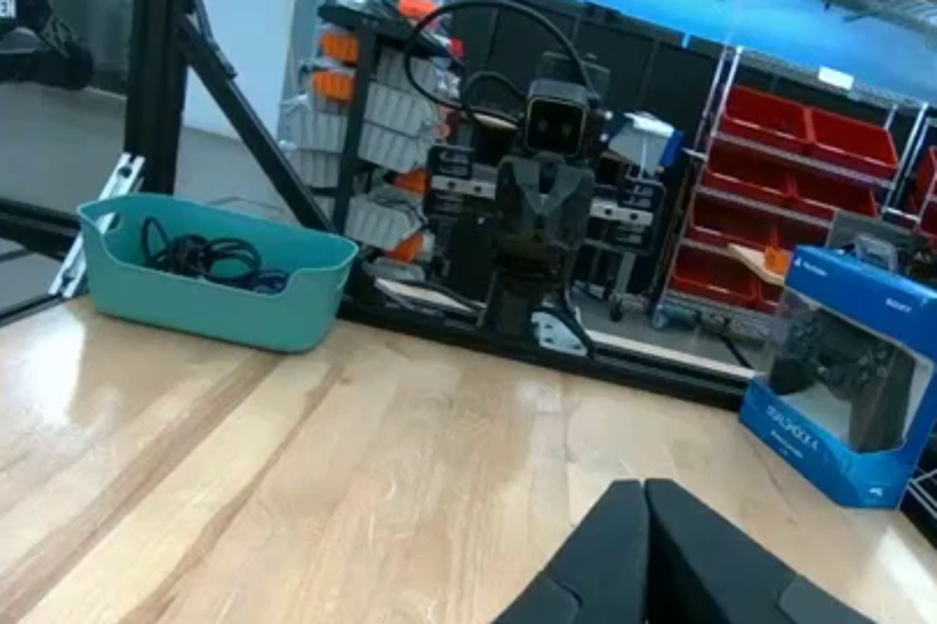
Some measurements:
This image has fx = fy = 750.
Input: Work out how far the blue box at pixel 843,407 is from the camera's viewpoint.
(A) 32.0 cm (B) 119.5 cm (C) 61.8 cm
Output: C
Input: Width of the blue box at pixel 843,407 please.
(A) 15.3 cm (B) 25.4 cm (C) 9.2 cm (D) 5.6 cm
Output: A
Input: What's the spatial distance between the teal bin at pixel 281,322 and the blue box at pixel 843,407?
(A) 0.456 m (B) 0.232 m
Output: A
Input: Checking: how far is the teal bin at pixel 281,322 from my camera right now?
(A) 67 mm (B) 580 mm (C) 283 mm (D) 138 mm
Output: B
